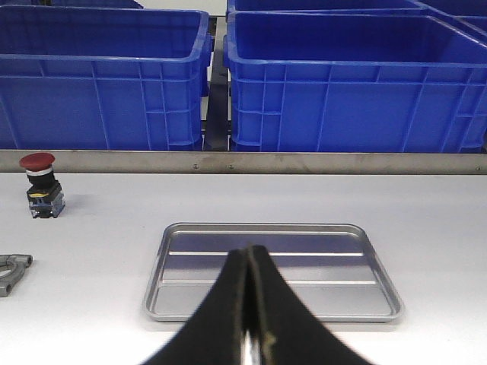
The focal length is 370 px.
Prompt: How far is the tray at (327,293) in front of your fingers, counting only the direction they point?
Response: roughly 20.3 cm

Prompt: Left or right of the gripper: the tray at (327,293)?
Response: right

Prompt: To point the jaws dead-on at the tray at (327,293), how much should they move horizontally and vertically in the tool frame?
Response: 7.9 cm to the right / 16.6 cm down

